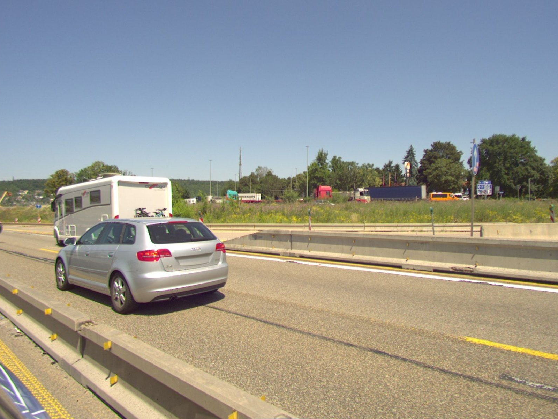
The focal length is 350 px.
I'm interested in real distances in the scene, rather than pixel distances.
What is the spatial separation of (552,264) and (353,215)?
20.7 meters

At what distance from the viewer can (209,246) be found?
5.28m

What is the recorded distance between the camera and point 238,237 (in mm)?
5143

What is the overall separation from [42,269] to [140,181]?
3.99 meters

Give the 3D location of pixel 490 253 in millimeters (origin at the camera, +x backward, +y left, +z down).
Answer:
(-7079, -4365, 875)

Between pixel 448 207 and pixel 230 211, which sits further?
pixel 230 211

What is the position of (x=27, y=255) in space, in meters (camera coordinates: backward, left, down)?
(-13.20, 9.40, 1.66)

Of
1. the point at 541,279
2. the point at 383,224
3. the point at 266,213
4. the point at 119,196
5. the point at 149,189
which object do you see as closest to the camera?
the point at 541,279

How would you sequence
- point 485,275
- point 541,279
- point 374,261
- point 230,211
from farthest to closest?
point 230,211 → point 374,261 → point 485,275 → point 541,279

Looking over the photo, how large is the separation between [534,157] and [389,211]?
72.1m

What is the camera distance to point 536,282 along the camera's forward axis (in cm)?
641

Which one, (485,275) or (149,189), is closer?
(485,275)

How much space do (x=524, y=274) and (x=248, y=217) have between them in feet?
79.3

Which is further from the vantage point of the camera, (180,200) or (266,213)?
(266,213)

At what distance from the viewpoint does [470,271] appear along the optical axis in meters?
7.28

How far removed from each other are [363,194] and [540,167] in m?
44.4

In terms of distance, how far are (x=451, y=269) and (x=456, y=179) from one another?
7428 centimetres

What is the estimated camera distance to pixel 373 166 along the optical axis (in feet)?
235

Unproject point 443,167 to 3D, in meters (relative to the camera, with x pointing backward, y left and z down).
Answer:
(-72.64, -34.69, -8.64)

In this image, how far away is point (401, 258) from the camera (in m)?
8.39

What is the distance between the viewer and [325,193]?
6263 centimetres

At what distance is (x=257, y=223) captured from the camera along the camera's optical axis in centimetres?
2571

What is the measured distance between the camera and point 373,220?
24269 mm
